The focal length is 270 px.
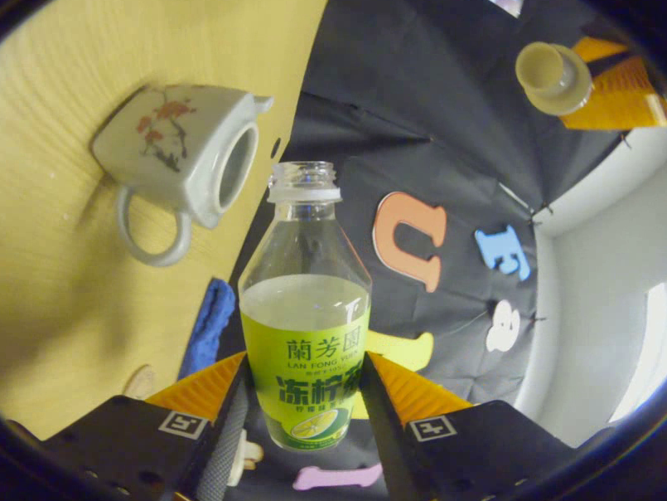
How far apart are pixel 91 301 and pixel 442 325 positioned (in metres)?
0.89

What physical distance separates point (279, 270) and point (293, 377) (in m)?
0.05

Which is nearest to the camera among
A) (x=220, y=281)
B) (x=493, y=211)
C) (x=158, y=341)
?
(x=158, y=341)

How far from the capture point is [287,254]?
97 millimetres

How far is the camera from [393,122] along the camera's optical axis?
823 mm

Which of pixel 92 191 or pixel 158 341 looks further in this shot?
pixel 158 341

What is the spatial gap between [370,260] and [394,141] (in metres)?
0.49

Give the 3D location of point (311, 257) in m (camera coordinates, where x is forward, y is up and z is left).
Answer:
(0.097, -0.003, 0.008)

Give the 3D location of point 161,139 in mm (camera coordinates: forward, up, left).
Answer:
(77, 47, 64)

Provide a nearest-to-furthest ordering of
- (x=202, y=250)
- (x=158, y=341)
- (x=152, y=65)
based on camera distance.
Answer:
(x=152, y=65), (x=158, y=341), (x=202, y=250)

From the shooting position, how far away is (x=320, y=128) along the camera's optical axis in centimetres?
78.3

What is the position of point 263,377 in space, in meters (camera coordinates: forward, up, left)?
(0.103, -0.065, 0.030)

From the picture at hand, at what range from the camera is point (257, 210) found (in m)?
0.64

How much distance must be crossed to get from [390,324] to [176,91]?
0.74 metres

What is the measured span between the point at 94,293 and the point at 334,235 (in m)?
0.15

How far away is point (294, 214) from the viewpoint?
99mm

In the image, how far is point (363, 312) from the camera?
0.331 feet

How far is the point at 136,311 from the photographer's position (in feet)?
0.56

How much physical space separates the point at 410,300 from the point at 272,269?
2.396 ft

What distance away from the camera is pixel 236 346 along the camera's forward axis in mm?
551

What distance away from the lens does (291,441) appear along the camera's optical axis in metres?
0.12

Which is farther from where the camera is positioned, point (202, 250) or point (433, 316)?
point (433, 316)

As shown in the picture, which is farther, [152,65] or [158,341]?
[158,341]
